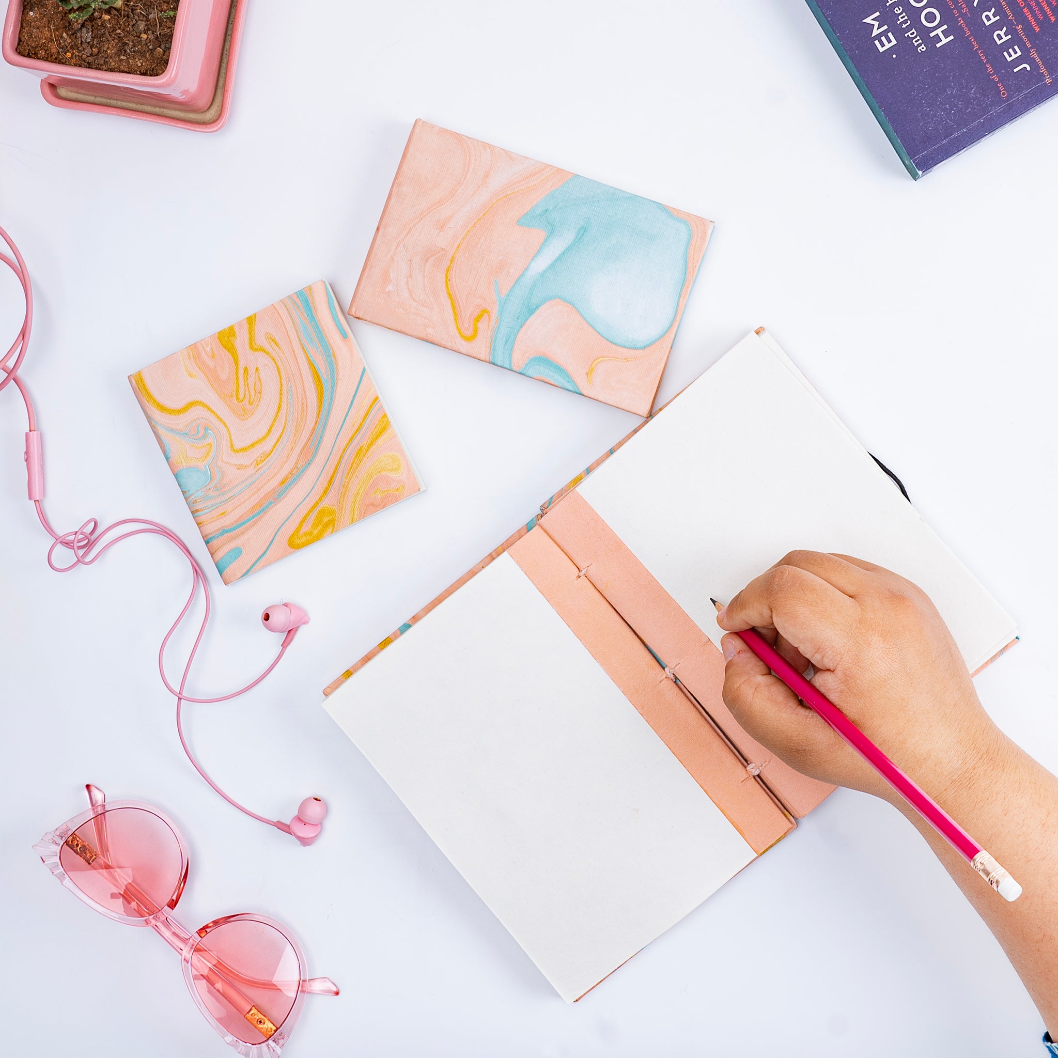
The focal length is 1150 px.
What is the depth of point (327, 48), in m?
0.553
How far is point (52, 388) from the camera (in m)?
0.574
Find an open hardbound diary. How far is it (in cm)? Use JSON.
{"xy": [633, 668], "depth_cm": 52.0}
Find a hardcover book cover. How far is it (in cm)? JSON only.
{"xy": [530, 267], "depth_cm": 53.8}
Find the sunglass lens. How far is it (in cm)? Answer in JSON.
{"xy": [246, 977], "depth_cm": 56.0}
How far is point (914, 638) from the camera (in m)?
0.465
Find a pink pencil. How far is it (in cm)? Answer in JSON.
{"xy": [884, 766], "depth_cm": 44.0}
